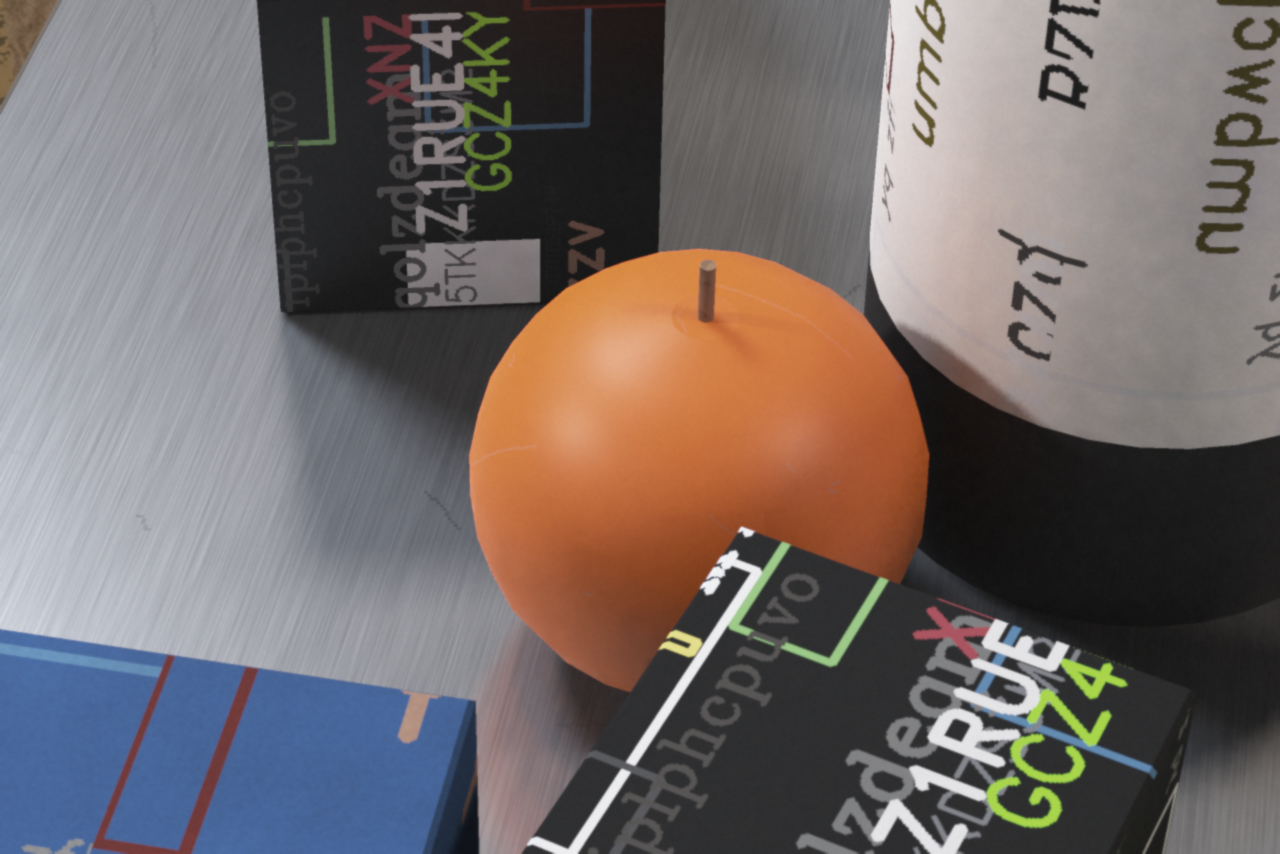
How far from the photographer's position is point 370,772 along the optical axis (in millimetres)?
405

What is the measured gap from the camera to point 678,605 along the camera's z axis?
47.4 cm

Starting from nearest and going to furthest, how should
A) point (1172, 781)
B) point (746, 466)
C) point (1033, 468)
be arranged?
point (1172, 781) < point (746, 466) < point (1033, 468)

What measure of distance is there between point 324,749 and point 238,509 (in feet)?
0.459

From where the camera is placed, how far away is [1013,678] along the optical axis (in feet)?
1.354

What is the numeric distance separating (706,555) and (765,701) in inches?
2.48

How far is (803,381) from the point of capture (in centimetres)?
47.6

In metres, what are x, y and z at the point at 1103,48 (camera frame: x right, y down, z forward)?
(0.064, -0.052, 0.451)

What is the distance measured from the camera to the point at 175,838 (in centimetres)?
39.6

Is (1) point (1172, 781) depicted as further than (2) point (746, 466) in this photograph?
No

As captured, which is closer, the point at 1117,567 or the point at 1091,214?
the point at 1091,214

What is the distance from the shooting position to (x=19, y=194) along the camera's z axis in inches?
23.63

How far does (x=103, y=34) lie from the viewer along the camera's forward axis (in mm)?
636

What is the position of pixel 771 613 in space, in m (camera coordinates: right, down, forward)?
(0.017, 0.024, 0.420)

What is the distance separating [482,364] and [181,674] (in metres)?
0.162

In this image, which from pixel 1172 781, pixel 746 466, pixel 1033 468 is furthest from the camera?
pixel 1033 468

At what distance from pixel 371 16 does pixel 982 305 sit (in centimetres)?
11.5

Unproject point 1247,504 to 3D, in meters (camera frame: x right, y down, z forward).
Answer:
(0.095, 0.012, 0.510)

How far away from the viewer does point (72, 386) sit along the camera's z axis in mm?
563

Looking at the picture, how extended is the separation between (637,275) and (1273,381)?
0.097 metres

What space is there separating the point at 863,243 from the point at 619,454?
13.6 centimetres

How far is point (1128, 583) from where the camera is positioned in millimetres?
519
